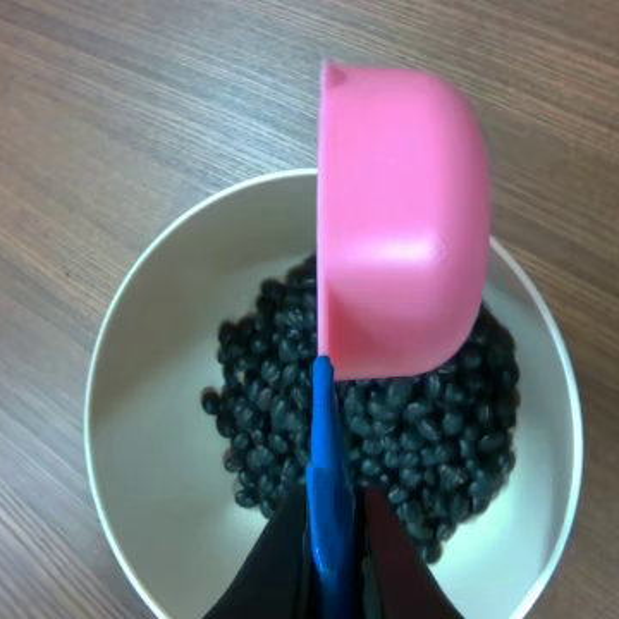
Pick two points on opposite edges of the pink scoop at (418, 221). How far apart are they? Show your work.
True size: about 3.7 cm
Edges: (319, 220), (489, 223)
Size in pixels = sqrt((489 - 319)^2 + (223 - 220)^2) = 170 px
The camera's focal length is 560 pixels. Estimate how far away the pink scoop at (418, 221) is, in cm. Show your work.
Depth = focal length * true size / size in pixels = 560 * 3.7 / 170 = 12.2 cm
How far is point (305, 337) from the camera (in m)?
0.229
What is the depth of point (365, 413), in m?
0.212
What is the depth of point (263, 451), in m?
0.231
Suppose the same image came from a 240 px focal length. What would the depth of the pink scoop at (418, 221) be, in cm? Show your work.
Depth = focal length * true size / size in pixels = 240 * 3.7 / 170 = 5.2 cm
